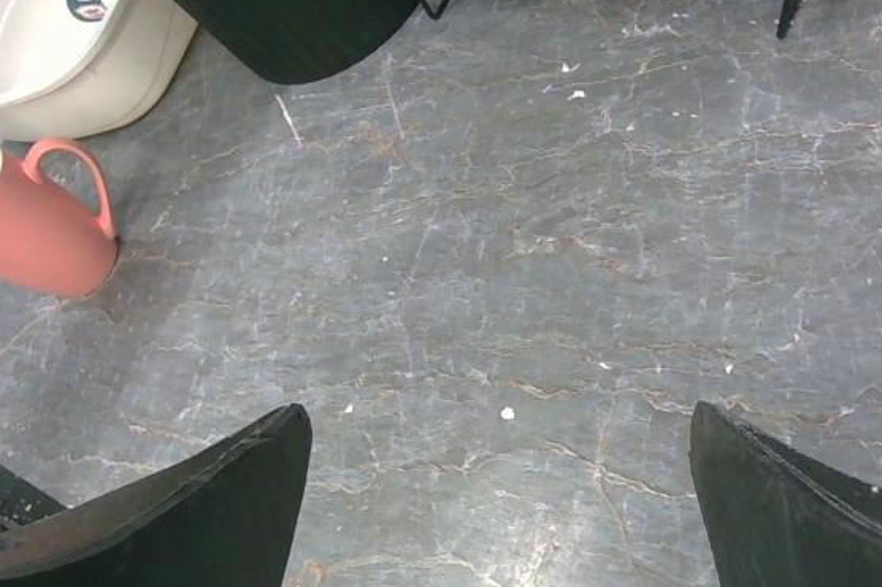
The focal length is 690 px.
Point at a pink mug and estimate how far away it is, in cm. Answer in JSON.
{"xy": [0, 221], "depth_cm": 44.3}
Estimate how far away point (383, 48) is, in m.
0.506
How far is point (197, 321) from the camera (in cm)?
46.8
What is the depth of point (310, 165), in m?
0.486
